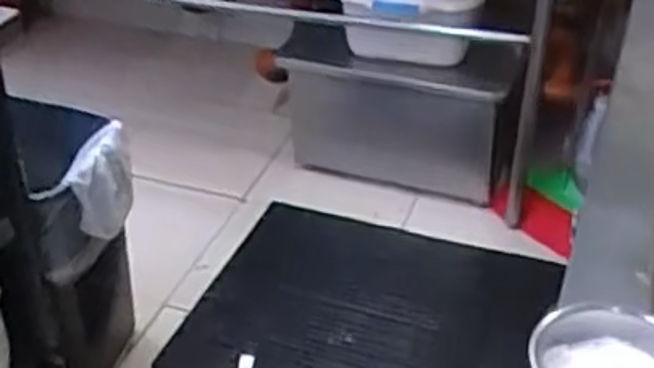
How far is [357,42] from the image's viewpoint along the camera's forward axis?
1967 mm

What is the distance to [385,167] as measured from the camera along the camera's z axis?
2169mm

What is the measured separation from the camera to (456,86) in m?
1.955

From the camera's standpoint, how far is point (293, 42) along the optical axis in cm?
211.0

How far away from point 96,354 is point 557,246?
972mm

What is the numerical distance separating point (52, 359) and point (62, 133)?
1.405 ft

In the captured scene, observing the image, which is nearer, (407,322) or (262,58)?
(407,322)

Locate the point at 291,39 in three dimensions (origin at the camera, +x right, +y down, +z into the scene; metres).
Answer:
(-0.078, -0.317, 2.102)

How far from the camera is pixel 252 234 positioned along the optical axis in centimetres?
202.1

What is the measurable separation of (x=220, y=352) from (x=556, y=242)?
2.422 feet

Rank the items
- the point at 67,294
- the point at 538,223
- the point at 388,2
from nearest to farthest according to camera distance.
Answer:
the point at 67,294, the point at 388,2, the point at 538,223

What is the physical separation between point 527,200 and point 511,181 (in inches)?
2.10

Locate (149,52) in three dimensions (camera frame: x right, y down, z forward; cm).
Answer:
(-47.3, -35.1, 254.5)

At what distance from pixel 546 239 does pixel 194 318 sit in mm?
758

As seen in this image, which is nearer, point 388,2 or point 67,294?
point 67,294

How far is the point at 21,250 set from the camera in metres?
1.479

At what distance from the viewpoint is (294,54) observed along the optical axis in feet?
6.963

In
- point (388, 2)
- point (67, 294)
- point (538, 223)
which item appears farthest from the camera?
point (538, 223)

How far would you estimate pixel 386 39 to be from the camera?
192.7 cm

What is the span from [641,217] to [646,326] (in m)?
0.179

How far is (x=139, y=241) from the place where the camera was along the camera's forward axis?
1.993 m

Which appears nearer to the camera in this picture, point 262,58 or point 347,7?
point 347,7

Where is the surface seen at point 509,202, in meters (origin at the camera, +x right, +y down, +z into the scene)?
(0.394, 0.040, 2.084)
